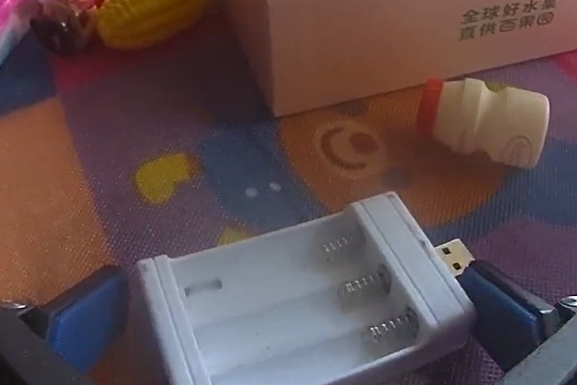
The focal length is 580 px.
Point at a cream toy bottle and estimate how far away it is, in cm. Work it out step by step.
Location: (486, 114)
Edge pixels: (472, 156), (488, 84)
Span in pixels = sqrt((488 - 472)^2 + (156 - 84)^2) = 74 px
Physical span ≈ 2.5 cm
Distance = focal length * physical span / span in pixels = 580 * 2.5 / 74 = 19.6 cm
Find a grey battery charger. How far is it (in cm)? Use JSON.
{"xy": [306, 308], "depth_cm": 13.1}
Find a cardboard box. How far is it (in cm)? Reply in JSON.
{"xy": [445, 8], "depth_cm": 20.5}
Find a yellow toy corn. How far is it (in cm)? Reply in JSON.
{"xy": [157, 3], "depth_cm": 23.9}
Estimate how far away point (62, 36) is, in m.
0.25
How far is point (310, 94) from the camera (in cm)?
21.2
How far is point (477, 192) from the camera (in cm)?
18.7
